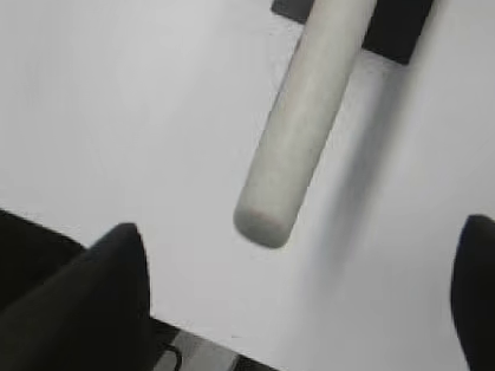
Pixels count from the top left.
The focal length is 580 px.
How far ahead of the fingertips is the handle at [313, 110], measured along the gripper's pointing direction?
62 millimeters
